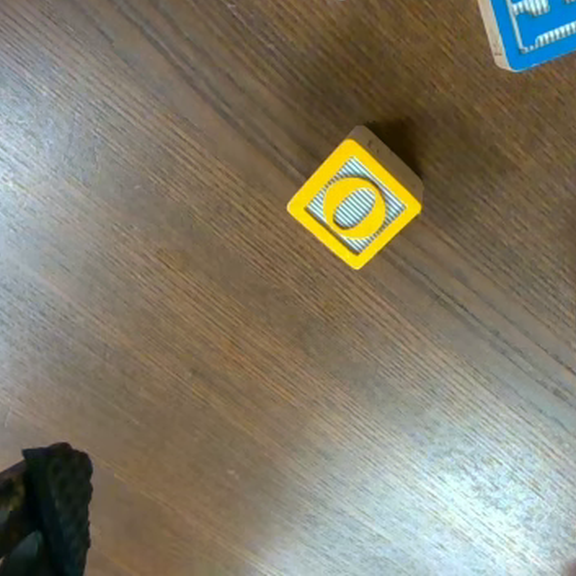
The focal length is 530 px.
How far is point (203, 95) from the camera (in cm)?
18.3
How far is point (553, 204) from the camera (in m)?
0.18
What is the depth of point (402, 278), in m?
0.20
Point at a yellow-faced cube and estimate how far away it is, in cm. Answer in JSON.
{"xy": [354, 203], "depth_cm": 15.9}
